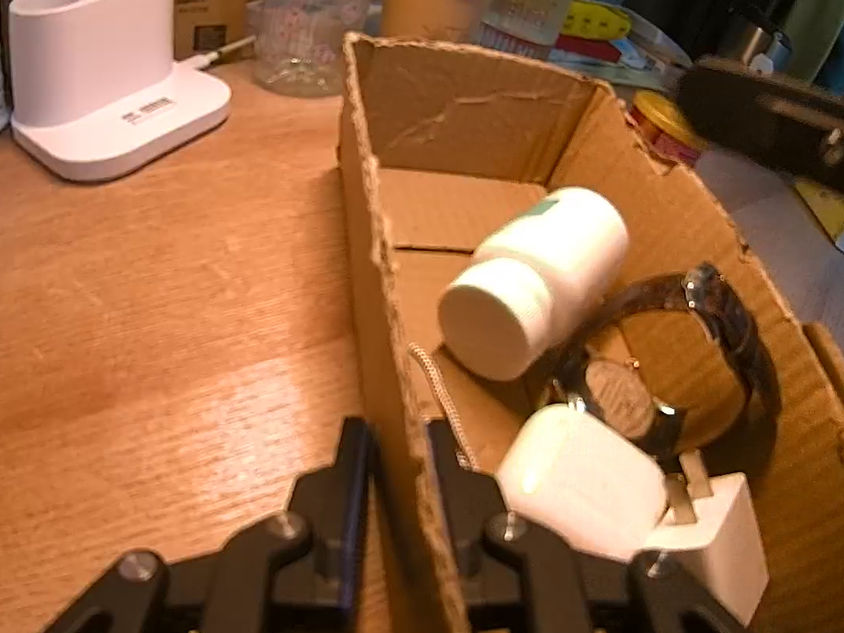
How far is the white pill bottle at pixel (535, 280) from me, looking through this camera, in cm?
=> Somewhere near 13.8 centimetres.
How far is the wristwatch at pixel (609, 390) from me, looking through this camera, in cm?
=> Somewhere near 15.3 centimetres.
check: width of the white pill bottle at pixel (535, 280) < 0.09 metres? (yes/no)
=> Yes.
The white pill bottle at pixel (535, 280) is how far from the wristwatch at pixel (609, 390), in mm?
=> 52 millimetres or so.
